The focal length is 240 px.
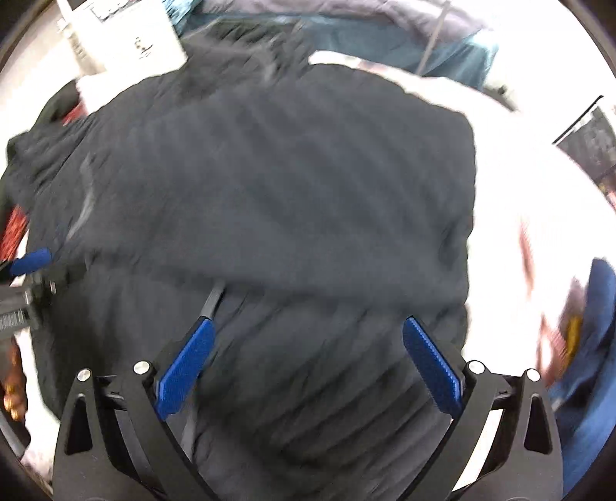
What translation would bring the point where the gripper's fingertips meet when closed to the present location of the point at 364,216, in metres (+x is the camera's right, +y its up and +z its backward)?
(0.040, 0.064, -0.043)

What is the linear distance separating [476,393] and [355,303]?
114 millimetres

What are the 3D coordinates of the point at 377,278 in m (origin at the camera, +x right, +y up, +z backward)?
(0.049, -0.018, -0.164)

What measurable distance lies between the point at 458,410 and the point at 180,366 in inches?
3.91

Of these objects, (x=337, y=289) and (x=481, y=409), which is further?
(x=337, y=289)

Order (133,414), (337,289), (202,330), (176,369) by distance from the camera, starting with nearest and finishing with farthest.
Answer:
1. (133,414)
2. (176,369)
3. (202,330)
4. (337,289)

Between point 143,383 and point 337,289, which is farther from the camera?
point 337,289

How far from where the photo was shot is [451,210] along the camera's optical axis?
0.172m

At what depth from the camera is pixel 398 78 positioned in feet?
0.943

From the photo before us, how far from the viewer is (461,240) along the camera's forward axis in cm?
16.9

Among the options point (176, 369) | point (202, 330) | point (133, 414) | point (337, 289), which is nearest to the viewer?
point (133, 414)

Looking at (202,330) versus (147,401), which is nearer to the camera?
(147,401)

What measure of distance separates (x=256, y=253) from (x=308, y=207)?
0.167 ft

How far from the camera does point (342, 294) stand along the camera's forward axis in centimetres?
16.4

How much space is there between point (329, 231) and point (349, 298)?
0.050 m

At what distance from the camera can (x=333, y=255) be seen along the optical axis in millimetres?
169

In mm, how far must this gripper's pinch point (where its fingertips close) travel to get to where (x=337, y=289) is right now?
42

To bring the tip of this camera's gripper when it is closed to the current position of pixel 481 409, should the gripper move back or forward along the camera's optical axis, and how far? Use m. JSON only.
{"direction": "back", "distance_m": 0.085}

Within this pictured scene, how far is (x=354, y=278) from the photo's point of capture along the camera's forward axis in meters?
0.164

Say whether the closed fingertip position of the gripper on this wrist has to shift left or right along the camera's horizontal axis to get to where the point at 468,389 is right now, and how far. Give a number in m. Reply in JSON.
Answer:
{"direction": "right", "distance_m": 0.053}

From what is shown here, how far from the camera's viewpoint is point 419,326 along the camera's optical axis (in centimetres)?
9.7

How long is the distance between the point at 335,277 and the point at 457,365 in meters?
0.106

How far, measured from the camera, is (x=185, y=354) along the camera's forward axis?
79 mm

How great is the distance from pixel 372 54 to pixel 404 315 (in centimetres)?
43.3

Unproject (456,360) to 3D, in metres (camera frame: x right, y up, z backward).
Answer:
(0.056, -0.040, -0.071)

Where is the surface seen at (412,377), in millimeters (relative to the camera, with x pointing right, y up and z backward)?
(76, -90, -145)

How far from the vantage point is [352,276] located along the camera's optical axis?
165mm
